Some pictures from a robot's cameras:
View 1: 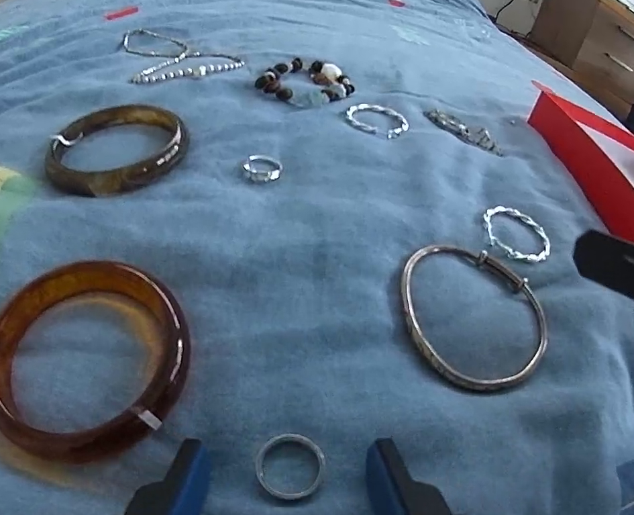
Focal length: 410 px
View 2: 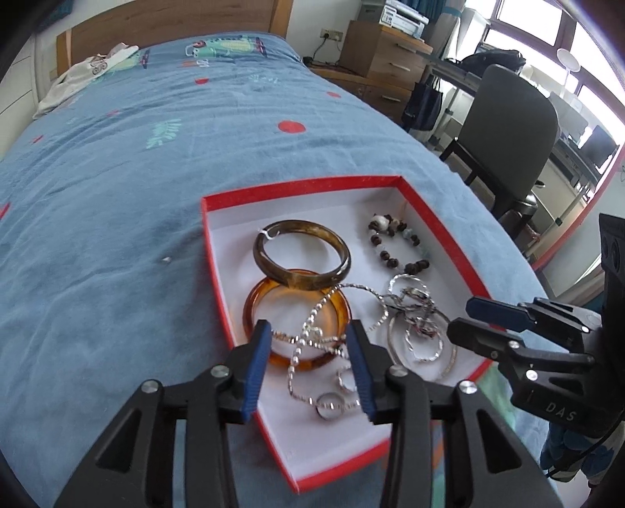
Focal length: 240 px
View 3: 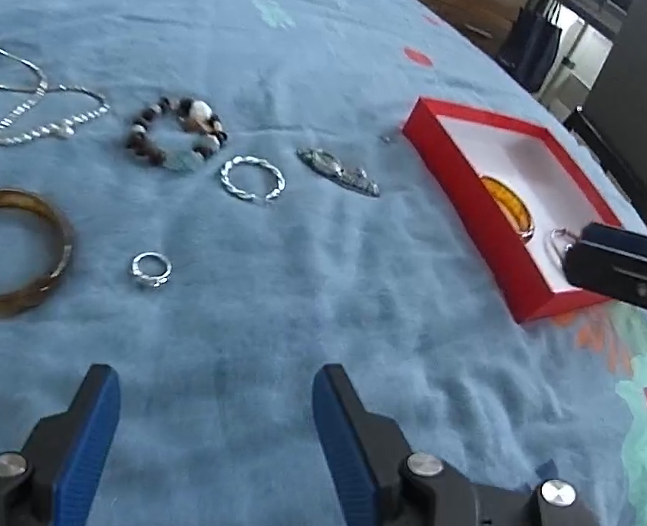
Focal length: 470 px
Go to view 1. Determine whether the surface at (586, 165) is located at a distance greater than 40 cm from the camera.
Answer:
No
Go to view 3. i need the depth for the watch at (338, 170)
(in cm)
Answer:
32.3
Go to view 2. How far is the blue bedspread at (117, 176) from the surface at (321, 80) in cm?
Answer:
73.0
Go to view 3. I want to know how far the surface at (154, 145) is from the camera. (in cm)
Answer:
26.6
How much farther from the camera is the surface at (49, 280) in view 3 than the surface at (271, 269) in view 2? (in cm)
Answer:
2.5
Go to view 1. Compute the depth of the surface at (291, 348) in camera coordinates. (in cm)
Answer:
13.6
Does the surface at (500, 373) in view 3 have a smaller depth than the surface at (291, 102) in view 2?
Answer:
Yes
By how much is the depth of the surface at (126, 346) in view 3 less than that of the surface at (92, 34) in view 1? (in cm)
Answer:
12.5
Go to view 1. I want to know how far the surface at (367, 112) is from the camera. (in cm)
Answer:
25.9
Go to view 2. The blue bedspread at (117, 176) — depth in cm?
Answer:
20.6
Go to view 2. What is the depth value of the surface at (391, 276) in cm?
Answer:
20.4
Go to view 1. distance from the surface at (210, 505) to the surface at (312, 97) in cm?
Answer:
23.8
